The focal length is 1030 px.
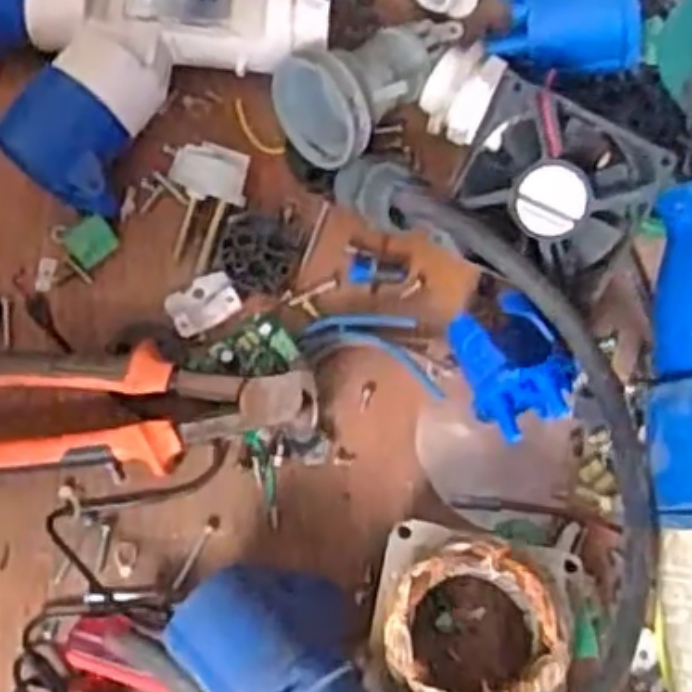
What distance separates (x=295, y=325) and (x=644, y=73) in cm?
20.9

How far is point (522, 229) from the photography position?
0.467 metres

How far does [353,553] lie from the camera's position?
462 mm

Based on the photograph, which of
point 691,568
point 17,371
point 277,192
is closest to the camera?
point 691,568

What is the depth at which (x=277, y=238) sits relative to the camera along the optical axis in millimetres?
490

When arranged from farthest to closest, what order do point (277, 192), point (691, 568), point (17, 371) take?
point (277, 192) → point (17, 371) → point (691, 568)

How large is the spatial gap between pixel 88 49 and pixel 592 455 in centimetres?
29.6

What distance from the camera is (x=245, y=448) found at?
470mm

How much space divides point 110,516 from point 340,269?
0.157 metres

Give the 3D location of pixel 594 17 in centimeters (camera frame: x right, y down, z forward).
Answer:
(11.1, -14.7, 47.5)

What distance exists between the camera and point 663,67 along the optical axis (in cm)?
50.5

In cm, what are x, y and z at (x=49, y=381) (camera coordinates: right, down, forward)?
(-13.3, 1.6, 46.0)

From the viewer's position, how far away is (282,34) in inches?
19.13

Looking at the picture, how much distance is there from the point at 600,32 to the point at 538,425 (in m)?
0.179

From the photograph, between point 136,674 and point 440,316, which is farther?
point 440,316

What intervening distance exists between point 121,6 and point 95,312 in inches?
5.60

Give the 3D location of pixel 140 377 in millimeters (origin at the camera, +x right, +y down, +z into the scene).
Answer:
(-91, 14, 453)

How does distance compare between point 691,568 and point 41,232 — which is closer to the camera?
point 691,568

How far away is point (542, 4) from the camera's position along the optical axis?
0.482 metres

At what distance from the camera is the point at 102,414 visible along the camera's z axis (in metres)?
0.479

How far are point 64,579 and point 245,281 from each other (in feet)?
0.528

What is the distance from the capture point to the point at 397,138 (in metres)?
0.513

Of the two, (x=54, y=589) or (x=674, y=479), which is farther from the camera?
(x=54, y=589)
